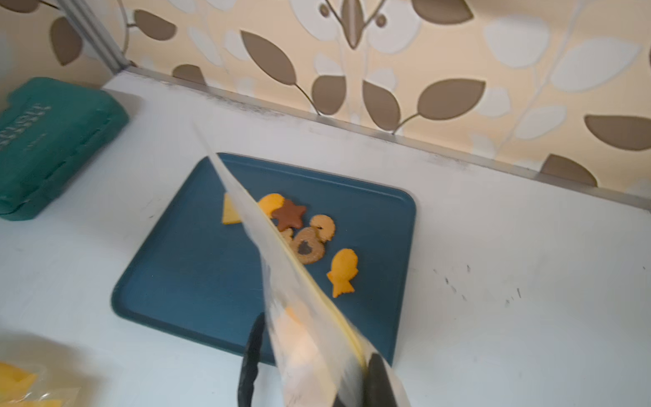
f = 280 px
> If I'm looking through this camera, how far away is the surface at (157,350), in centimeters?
Close to 37.9 centimeters.
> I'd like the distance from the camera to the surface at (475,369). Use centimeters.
Roughly 31.5 centimeters.
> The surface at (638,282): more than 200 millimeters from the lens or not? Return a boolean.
True
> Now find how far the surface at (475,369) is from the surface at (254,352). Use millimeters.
Roughly 269 millimeters.
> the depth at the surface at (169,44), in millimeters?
Depth: 625 millimeters.
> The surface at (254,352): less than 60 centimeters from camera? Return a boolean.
True
